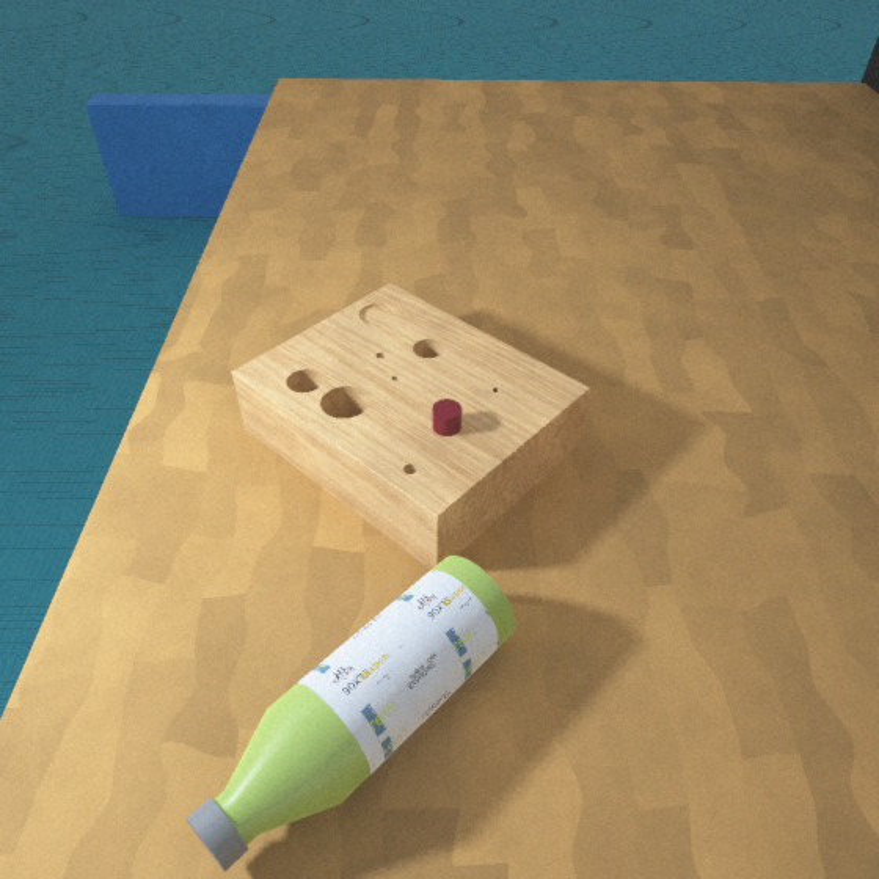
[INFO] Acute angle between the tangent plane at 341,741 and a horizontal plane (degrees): 37
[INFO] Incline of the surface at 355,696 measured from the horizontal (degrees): 14
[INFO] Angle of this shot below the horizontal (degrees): 44
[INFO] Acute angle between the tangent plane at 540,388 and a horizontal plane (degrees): 0
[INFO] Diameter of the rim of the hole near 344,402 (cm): 3.5
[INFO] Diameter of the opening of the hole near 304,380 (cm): 2.7
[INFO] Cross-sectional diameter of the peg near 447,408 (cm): 2.0
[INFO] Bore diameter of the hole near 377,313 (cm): 3.0
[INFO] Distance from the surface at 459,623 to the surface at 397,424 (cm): 15.9
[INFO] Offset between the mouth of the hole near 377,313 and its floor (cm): 0.3
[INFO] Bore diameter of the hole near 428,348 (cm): 2.5
